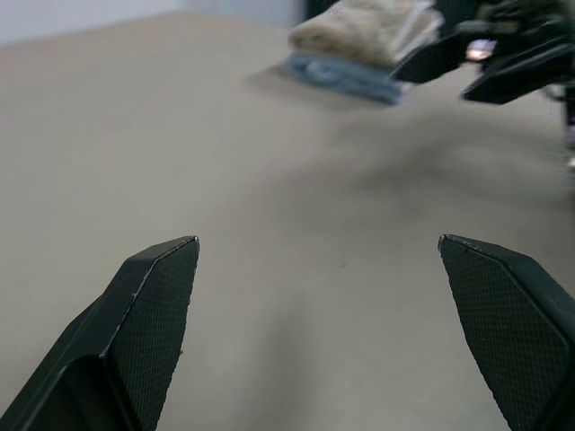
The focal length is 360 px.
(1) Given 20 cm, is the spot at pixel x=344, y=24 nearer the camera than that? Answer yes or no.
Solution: no
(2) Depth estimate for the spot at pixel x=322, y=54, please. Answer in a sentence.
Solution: That's 45 cm.
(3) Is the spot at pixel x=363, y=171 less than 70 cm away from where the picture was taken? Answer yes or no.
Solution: yes
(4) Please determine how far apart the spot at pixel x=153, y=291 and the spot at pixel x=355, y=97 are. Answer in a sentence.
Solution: They're about 42 cm apart.
